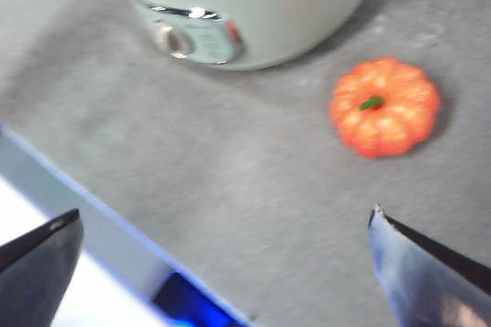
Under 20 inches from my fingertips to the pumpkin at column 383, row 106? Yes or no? Yes
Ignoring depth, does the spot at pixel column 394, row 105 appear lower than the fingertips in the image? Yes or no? No
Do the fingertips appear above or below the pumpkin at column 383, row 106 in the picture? Below
